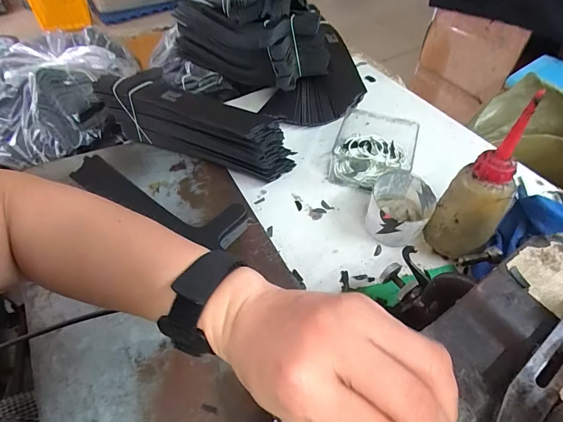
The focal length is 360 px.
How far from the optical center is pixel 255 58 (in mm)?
540

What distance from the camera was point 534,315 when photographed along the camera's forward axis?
0.711ft

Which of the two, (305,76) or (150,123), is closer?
(150,123)

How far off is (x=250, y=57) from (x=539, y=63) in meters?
1.07

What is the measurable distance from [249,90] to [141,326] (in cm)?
40.6

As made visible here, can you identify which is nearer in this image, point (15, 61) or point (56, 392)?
point (56, 392)

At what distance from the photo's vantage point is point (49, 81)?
19.99 inches

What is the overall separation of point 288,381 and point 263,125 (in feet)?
1.05

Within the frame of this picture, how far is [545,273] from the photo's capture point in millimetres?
235

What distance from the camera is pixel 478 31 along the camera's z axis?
133.2 centimetres

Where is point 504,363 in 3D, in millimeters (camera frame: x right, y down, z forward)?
(127, 87, 203)

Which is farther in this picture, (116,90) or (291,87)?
(291,87)

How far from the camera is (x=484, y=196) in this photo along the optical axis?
33.5 centimetres

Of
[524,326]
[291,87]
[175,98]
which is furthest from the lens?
[291,87]

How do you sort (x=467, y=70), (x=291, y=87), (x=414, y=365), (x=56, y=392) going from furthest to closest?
(x=467, y=70) > (x=291, y=87) > (x=56, y=392) > (x=414, y=365)

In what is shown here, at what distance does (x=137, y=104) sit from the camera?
0.46 m

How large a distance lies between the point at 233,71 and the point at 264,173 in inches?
8.59

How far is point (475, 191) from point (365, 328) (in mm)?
244

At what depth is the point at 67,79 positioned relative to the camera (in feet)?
1.68

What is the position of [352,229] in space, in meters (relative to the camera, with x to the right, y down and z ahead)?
(0.085, 0.022, 0.425)

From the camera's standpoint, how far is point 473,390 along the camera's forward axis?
18.9cm

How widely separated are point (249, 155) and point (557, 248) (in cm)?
31.4

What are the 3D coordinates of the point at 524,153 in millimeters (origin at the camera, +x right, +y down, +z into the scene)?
(382, -91, 561)
